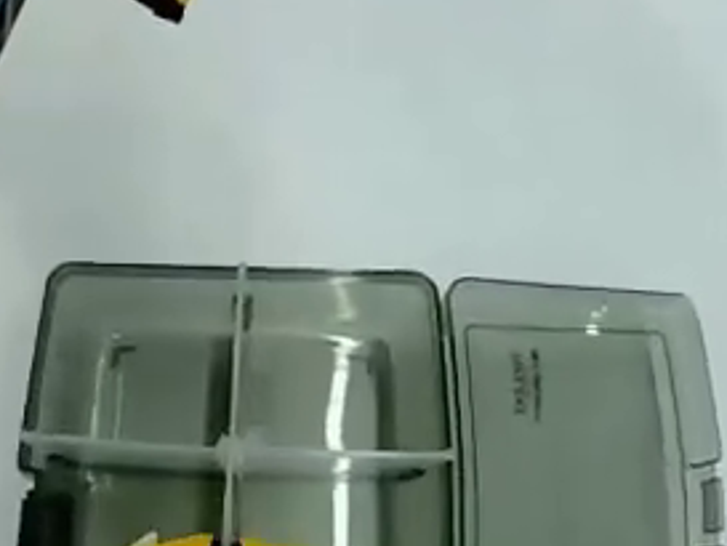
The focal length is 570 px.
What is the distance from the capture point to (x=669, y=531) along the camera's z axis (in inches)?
6.62

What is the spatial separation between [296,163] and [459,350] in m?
0.11

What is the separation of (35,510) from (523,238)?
20.7cm

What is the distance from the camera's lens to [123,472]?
16.4 cm

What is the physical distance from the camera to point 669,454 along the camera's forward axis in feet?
0.59

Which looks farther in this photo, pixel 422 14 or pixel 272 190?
pixel 422 14

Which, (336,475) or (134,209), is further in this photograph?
(134,209)

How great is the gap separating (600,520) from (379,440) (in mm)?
83

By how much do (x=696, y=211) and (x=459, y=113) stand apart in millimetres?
143

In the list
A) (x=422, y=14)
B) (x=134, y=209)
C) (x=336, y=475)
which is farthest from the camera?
(x=422, y=14)

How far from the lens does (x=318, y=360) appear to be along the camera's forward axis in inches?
7.62

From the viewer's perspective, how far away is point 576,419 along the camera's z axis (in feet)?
0.58

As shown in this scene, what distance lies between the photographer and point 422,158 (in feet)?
0.81

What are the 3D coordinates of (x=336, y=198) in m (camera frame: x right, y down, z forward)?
(-0.010, -0.030, 0.228)

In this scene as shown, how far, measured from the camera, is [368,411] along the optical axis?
189mm

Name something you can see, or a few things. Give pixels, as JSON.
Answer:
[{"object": "thin clear divider", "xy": [251, 374]}]

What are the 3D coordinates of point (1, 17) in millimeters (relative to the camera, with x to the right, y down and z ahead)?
(-511, -393, 645)

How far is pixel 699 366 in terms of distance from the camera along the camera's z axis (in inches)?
7.46
